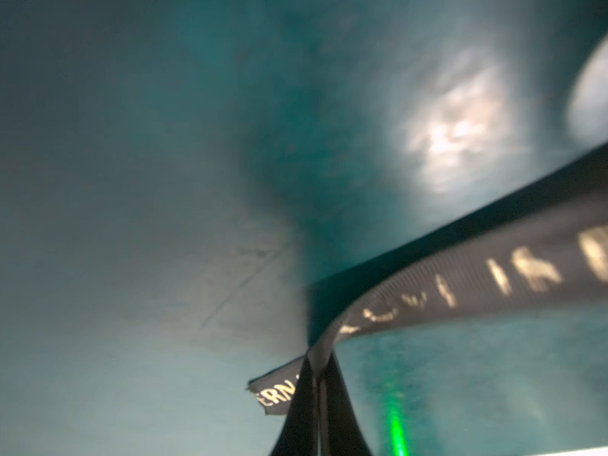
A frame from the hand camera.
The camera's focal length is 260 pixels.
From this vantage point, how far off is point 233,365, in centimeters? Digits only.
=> 10.4
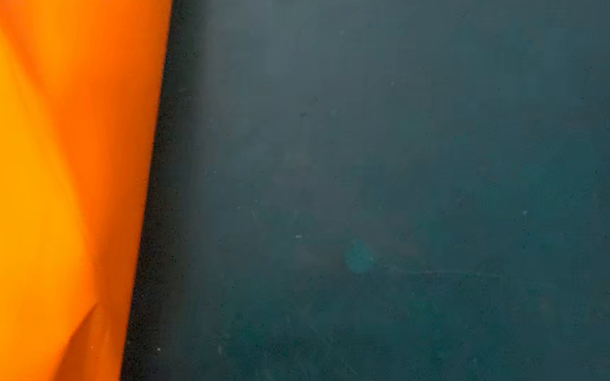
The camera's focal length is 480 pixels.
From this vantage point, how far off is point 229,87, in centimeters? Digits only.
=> 25.1
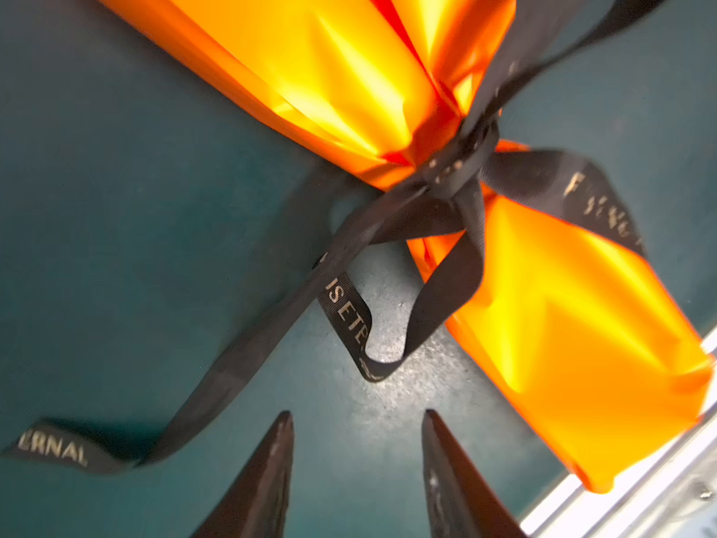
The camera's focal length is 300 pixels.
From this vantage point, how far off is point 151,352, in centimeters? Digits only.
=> 18.7
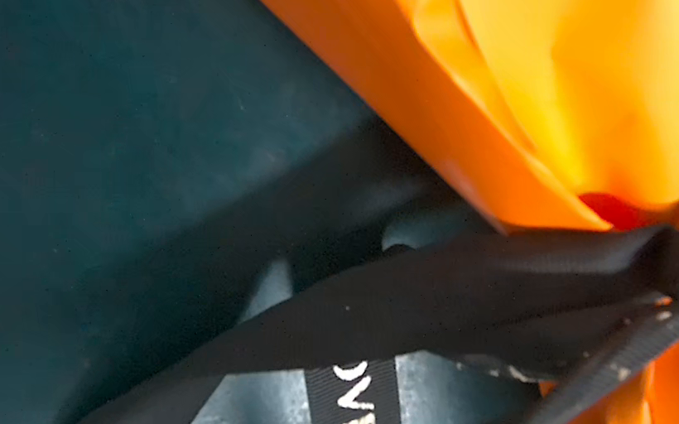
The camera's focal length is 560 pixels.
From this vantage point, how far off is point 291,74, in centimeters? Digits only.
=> 13.1
